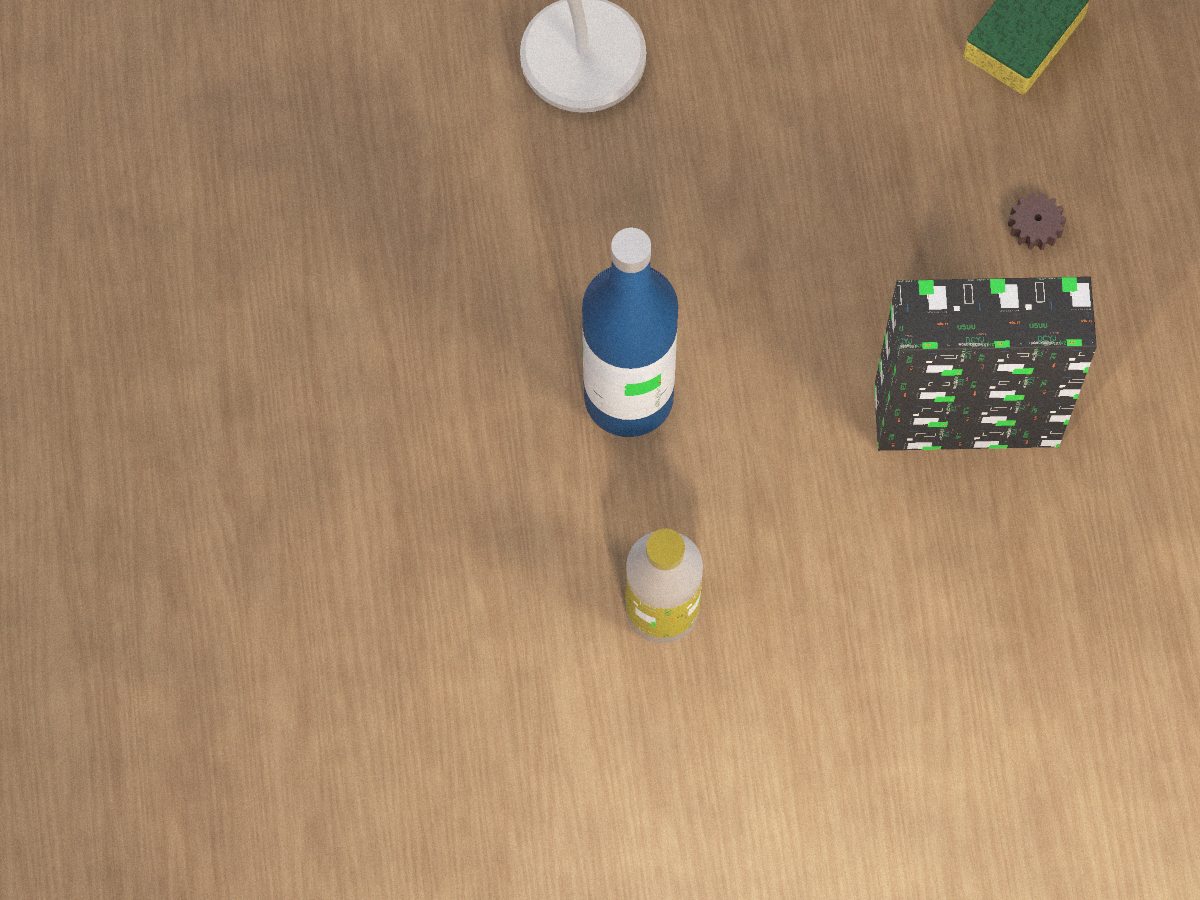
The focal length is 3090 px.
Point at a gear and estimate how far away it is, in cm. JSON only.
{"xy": [1036, 221], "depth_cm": 265.1}
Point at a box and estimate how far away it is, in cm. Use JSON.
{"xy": [983, 362], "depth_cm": 241.6}
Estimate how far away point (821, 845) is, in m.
2.472
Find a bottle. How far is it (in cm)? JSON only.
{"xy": [663, 586], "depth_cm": 242.2}
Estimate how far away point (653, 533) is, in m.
2.404
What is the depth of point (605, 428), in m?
2.595
